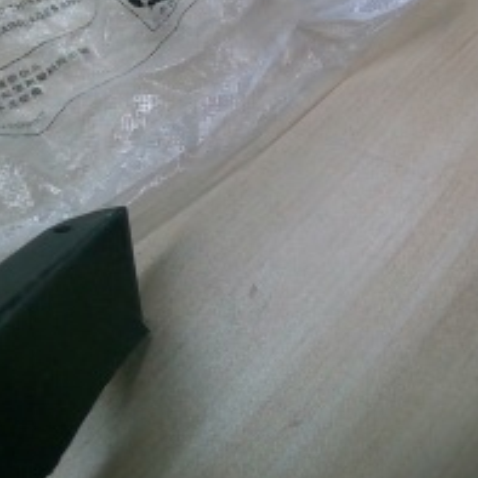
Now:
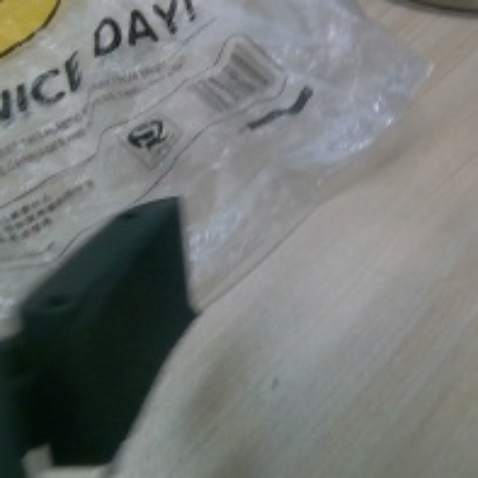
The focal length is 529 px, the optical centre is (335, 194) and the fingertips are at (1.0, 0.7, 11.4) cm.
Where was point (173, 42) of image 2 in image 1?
out of view
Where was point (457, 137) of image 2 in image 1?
out of view
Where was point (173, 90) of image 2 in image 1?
out of view
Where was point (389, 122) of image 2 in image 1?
out of view
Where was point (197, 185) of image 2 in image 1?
[206, 43]
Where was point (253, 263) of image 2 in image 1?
[275, 133]
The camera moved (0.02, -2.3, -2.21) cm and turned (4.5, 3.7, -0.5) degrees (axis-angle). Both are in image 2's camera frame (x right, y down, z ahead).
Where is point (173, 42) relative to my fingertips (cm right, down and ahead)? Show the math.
Match in image 1: out of view, so can't triangulate
Estimated depth ~ 17.7 cm
Right of the camera = (x - centre x) * depth / focal length = (173 - 335) * 17.7 / 529 = -5.4 cm
Down from the camera = (y - centre y) * depth / focal length = (42 - 194) * 17.7 / 529 = -5.1 cm
From the fingertips = (right, down, depth) - fingertips = (-5.4, -5.1, 17.7) - (1.0, 0.7, 11.4) = (-6.4, -5.8, 6.3) cm
Is that point where the fingertips would close? no
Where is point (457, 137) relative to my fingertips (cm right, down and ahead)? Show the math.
Match in image 1: out of view, so can't triangulate
Estimated depth ~ 16.2 cm
Right of the camera = (x - centre x) * depth / focal length = (457 - 335) * 16.2 / 529 = 3.7 cm
Down from the camera = (y - centre y) * depth / focal length = (137 - 194) * 16.2 / 529 = -1.7 cm
From the fingertips = (right, down, depth) - fingertips = (3.7, -1.7, 16.2) - (1.0, 0.7, 11.4) = (2.7, -2.4, 4.8) cm
Is that point where the fingertips would close? no
